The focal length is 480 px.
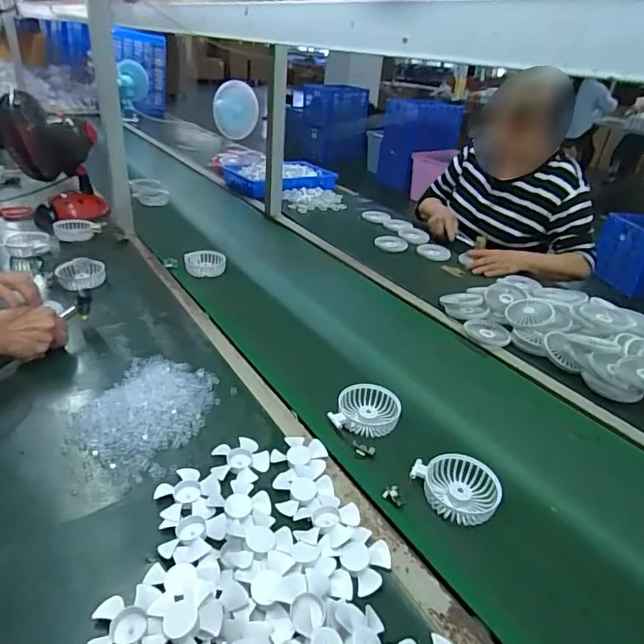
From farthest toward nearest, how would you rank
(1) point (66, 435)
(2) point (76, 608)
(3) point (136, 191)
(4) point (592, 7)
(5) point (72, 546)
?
(3) point (136, 191)
(1) point (66, 435)
(5) point (72, 546)
(2) point (76, 608)
(4) point (592, 7)

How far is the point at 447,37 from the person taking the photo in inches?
13.55

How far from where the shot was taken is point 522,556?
562 millimetres

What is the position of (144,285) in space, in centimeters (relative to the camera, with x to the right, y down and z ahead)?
(-38.9, -8.1, 104.3)

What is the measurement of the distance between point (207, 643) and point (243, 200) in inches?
59.85

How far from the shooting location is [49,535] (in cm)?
51.5

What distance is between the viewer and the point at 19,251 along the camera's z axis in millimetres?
1109

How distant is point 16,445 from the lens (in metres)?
0.621

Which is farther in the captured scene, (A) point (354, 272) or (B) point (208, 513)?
(A) point (354, 272)

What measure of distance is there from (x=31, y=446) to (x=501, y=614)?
601mm

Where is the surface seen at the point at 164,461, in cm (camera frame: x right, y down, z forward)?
(-19.9, 17.6, 60.3)

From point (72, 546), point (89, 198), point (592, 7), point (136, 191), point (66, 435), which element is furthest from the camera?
point (136, 191)

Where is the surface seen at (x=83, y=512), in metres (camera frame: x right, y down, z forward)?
(-0.270, 0.216, 0.541)

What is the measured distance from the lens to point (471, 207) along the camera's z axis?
5.055 ft

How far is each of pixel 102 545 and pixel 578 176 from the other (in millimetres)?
1458

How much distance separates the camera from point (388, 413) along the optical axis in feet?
2.368

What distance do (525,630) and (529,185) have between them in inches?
48.87

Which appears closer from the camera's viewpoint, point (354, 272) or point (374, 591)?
point (374, 591)

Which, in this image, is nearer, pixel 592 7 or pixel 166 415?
pixel 592 7

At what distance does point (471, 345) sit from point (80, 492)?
0.712 metres

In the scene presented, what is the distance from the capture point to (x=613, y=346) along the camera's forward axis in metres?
0.871

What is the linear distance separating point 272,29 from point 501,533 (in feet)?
2.109

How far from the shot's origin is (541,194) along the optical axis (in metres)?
1.399
